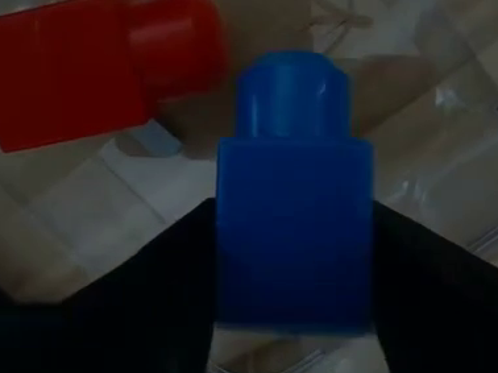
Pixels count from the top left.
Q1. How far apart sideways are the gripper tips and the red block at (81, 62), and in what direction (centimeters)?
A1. Left: 5.1 centimeters

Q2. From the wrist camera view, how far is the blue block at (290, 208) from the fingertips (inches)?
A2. 0.9 inches

